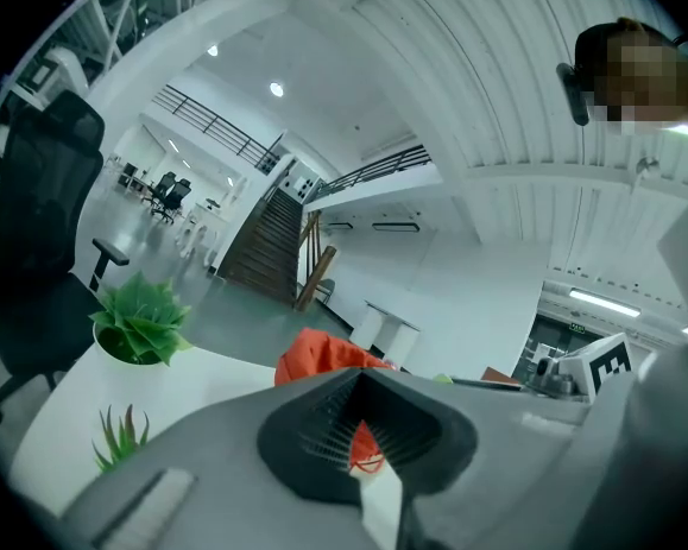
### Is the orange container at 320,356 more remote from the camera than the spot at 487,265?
No

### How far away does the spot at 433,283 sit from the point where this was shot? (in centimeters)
About 262.7 centimeters

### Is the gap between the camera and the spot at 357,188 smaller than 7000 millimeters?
Yes

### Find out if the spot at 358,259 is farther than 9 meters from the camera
No

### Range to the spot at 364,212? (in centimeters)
About 375.9 centimeters

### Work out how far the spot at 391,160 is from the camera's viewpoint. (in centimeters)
About 303.5 centimeters

